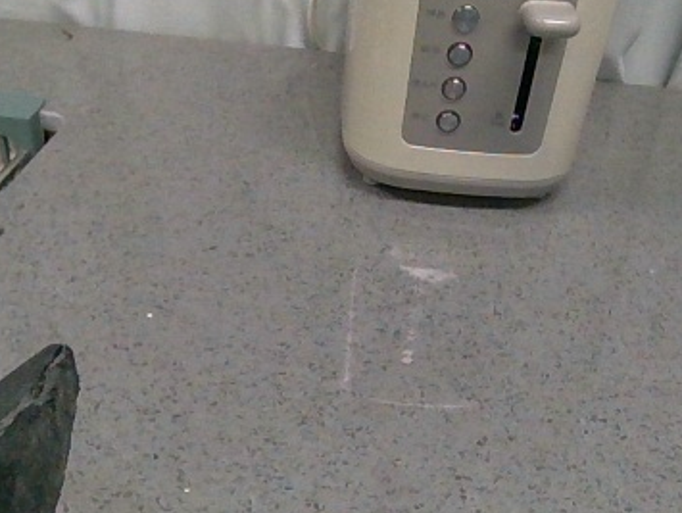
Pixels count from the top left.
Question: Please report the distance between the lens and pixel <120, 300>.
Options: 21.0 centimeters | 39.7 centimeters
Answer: 39.7 centimeters

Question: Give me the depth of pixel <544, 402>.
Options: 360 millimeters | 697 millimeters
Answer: 360 millimeters

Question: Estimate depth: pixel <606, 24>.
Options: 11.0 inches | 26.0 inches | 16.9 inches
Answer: 16.9 inches

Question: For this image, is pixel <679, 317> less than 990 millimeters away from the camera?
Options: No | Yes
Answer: Yes

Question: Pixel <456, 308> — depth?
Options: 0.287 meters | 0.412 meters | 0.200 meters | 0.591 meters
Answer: 0.412 meters

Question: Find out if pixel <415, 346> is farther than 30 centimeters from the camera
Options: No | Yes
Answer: Yes

